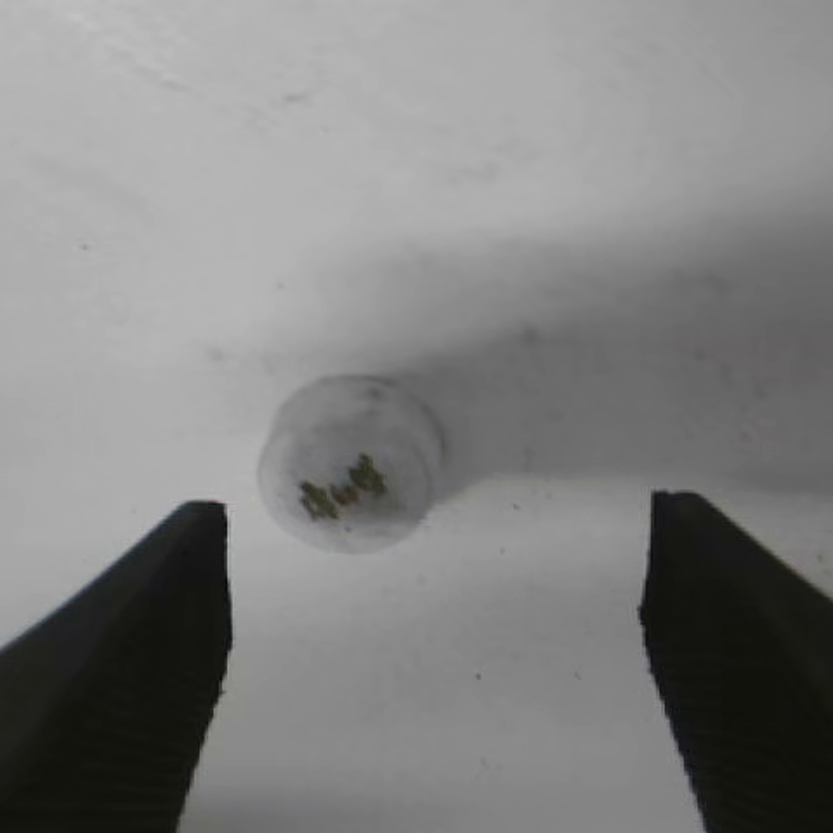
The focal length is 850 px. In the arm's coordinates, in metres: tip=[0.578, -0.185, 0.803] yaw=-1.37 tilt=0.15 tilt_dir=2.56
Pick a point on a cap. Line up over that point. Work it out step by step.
Cap: at (353, 464)
Going straight down, the gripper lands at: (456, 436)
Gap right in the picture ≈ -0.019 m
Gap up in the picture ≈ -0.006 m
Picture right, in the arm's axes = (cos(yaw), sin(yaw)) = (cos(-1.37), sin(-1.37)) = (0.199, -0.980)
Picture up, in the arm's axes = (-sin(yaw), cos(yaw)) = (0.980, 0.199)
Move = gap right * picture right + gap up * picture up = -0.019 * (0.199, -0.980) + (-0.006) * (0.980, 0.199) = (-0.010, 0.017) m
New position = tip + move = (0.578, -0.185) + (-0.010, 0.017) = (0.568, -0.168) m
Distance to move = sqrt((-0.010)^2 + 0.017^2) = 0.01972 m
Lined up already (within 0.02 m)? 0.01972 < 0.02, so yes
